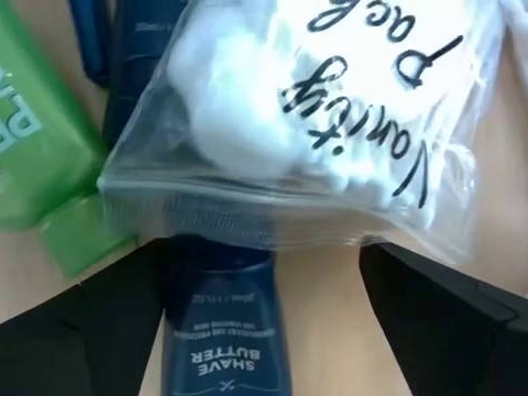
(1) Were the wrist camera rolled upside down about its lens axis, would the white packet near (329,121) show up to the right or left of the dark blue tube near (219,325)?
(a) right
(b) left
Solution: (b)
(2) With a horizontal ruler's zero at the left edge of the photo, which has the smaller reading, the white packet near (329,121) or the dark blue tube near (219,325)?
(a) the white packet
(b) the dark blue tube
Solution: (b)
